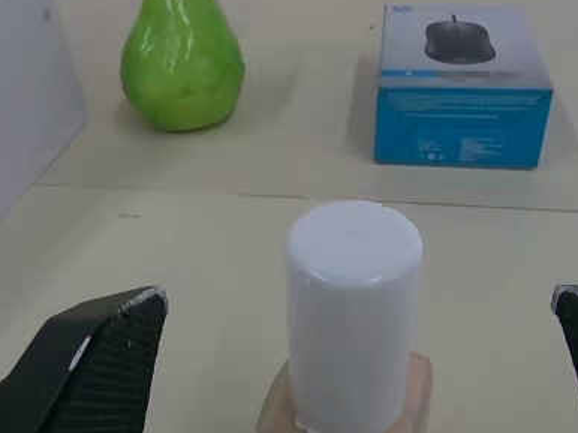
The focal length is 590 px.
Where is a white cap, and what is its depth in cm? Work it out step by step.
Position in the image: (355, 253)
Edge pixels: (289, 316), (414, 324)
Size in the image = √((414 - 289)² + (324 - 316)²) = 125 px
Real size ≈ 2.3 cm
Distance = focal length × real size / size in the image = 590 × 2.3 / 125 = 10.9 cm
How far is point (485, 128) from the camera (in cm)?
28.6
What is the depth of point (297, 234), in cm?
10.5
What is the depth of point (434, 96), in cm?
28.1
